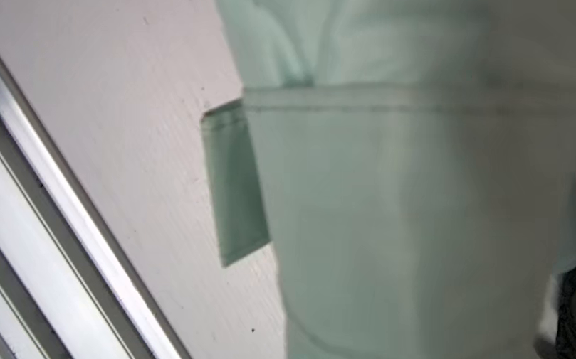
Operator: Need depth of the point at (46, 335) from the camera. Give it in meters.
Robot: 0.265m
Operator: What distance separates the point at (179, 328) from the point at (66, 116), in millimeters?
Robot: 105mm
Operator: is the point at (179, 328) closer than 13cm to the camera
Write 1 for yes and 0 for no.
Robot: 0
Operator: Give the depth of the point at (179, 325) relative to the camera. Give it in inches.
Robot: 10.1in
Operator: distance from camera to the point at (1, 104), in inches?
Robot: 9.6in
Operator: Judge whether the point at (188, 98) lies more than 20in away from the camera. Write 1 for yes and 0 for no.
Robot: 0
